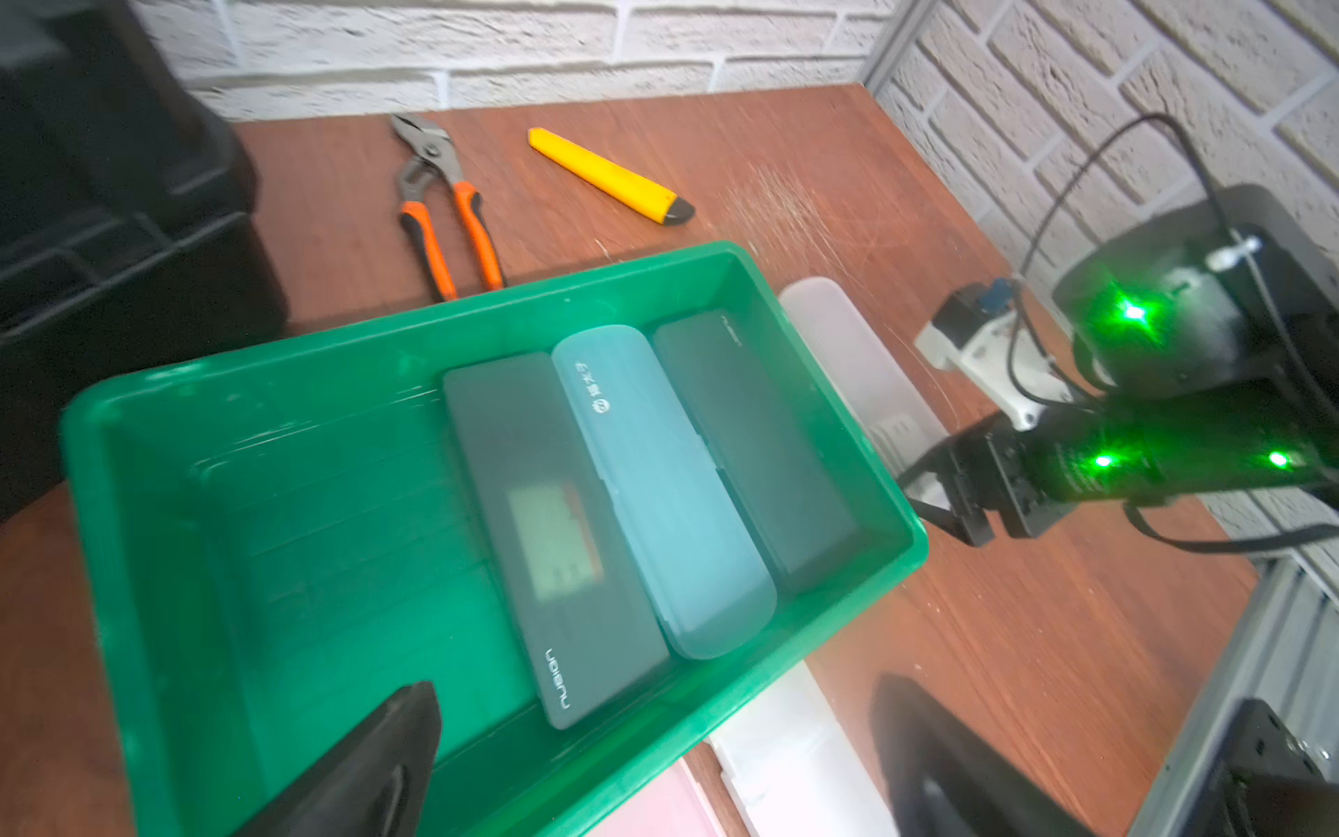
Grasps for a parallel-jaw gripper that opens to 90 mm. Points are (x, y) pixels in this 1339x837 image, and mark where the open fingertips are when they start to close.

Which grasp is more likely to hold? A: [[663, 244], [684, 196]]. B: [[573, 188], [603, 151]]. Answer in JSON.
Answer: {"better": "B", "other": "off_balance"}

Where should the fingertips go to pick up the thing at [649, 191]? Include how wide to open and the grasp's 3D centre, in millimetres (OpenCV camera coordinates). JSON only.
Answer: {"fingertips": [[612, 216], [634, 168]], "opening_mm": 69, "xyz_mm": [-33, -204, 425]}

